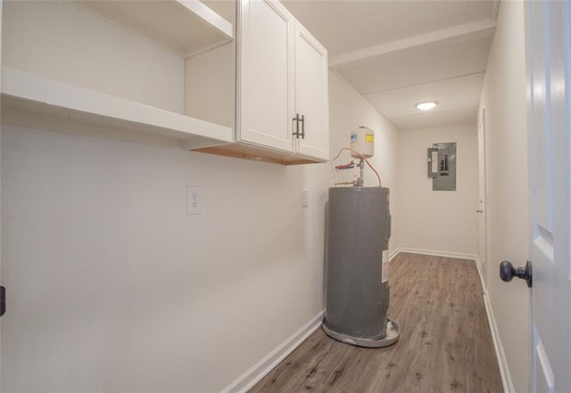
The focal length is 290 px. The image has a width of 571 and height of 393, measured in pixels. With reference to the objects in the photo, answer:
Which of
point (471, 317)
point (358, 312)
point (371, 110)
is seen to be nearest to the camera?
point (358, 312)

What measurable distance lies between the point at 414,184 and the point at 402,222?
29.4 inches

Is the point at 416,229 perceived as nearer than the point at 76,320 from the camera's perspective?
No

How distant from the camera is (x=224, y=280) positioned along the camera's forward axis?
5.14 feet

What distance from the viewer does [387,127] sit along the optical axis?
187 inches

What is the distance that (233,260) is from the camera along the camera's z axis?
1.62 m

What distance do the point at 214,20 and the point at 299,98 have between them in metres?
0.65

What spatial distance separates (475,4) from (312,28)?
1.05 metres

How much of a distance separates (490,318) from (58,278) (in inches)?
123

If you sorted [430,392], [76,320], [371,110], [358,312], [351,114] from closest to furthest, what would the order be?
[76,320] < [430,392] < [358,312] < [351,114] < [371,110]

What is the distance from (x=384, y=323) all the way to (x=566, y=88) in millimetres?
2164

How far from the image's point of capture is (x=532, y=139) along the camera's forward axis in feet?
2.32

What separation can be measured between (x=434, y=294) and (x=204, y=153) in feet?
9.91

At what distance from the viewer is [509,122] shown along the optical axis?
1.59 metres

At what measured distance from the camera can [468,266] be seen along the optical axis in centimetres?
439

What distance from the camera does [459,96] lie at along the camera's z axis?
3.54 metres

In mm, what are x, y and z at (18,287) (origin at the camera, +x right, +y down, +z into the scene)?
(-812, 277, 870)

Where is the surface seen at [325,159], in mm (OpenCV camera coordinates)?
(266, -245, 1916)

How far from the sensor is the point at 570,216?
17.5 inches

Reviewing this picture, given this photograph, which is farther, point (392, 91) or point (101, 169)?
point (392, 91)

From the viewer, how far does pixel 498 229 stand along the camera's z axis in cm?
206

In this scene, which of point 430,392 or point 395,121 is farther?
point 395,121

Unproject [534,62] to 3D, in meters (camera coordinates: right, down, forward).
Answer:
(0.57, -0.30, 0.65)
